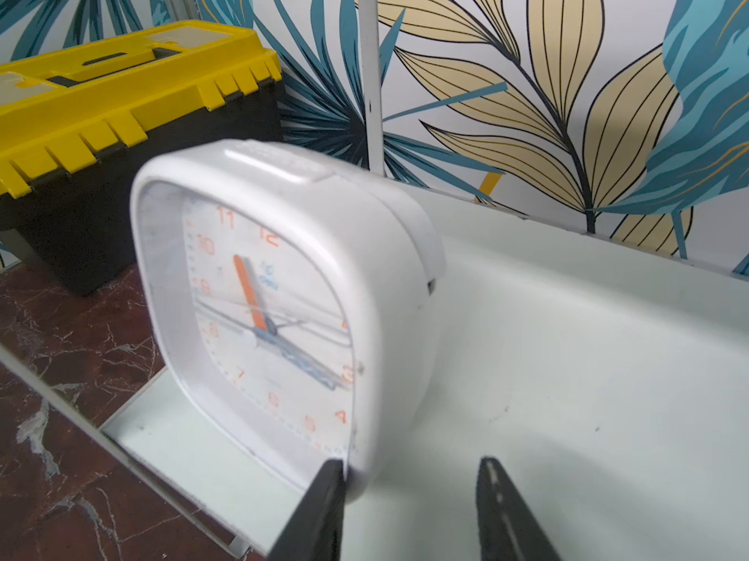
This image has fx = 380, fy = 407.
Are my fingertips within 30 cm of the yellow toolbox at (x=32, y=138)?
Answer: no
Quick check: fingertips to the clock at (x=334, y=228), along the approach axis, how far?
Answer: 1.0 cm
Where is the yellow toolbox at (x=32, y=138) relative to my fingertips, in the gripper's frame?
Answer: left by 32.9 cm, then up by 3.2 cm, then forward by 27.2 cm
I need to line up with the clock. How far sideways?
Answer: left by 1.6 cm
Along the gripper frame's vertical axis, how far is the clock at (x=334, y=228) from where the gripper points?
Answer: up by 5.9 cm
